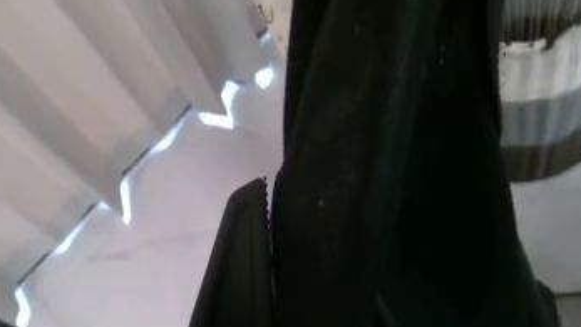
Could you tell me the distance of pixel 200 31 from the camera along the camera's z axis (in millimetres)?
1443

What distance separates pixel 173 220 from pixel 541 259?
0.872 meters

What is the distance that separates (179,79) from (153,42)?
138 millimetres

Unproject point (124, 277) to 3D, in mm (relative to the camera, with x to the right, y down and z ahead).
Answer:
(-434, 300, 1368)

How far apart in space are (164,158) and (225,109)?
8.79 inches

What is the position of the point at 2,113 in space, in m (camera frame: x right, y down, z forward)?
(-0.638, -0.113, 1.151)

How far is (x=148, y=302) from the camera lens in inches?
51.64

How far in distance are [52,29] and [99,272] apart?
628 millimetres

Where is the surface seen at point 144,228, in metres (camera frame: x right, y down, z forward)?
(-0.397, 0.179, 1.440)

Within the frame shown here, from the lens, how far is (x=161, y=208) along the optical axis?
1.462 metres

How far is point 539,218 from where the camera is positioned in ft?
3.902

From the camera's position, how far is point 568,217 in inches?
46.21

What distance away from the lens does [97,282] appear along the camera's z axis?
54.25 inches

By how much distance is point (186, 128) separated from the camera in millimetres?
1594

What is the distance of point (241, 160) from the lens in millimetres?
1487

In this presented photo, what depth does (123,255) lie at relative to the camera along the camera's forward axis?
1.407 meters
